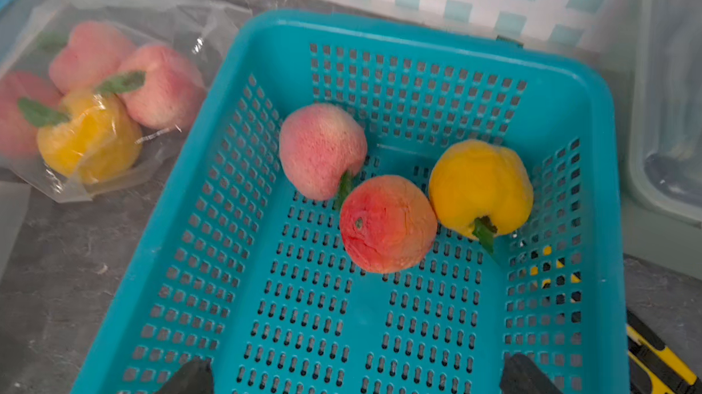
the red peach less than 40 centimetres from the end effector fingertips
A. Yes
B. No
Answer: A.
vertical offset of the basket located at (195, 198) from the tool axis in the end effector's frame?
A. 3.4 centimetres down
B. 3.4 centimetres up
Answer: A.
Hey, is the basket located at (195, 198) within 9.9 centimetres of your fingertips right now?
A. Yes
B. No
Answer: B.
